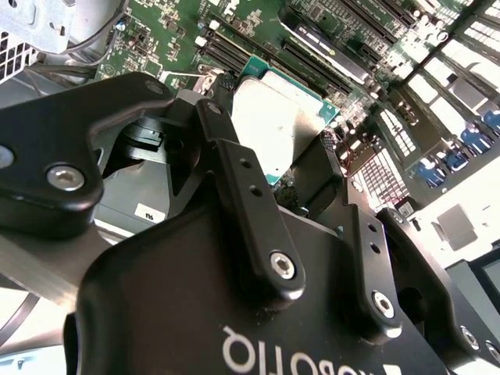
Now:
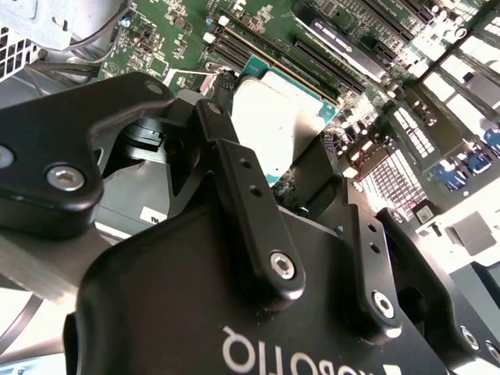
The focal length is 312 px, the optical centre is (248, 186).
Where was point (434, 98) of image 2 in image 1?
[418, 98]
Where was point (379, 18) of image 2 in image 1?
[363, 22]
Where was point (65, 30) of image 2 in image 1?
[62, 34]
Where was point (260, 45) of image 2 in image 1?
[250, 48]
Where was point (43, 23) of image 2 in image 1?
[41, 28]
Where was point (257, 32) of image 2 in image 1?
[247, 35]
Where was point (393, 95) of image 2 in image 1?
[376, 96]
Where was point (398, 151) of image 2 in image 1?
[384, 150]
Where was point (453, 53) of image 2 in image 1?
[436, 56]
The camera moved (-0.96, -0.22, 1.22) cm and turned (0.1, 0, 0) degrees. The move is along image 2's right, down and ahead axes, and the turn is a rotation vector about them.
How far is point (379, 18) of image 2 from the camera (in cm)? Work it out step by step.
In image 1: (363, 22)
Lens distortion: small
Corrected for the turn = (363, 22) rotated by (-0.1, 0, 0) degrees = (363, 23)
Parallax in x = 363 - 379 = -16 px
Pixels from centre = 363 - 248 = 115 px
Depth = (focal length * move right - pixels from centre * move ahead) / parallax = (312 * (-0.96) - 115 * 1.22) / (-16) = (-299.52 - 140.3) / (-16) = -439.82 / (-16) = 27.5 cm
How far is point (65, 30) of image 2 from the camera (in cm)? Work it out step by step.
In image 1: (62, 34)
Lens distortion: small
Corrected for the turn = (62, 34) rotated by (-0.1, 0, 0) degrees = (62, 35)
Parallax in y = 35 - 30 = 5 px, too small to triangulate
Depth by eye ~ 22.4 cm
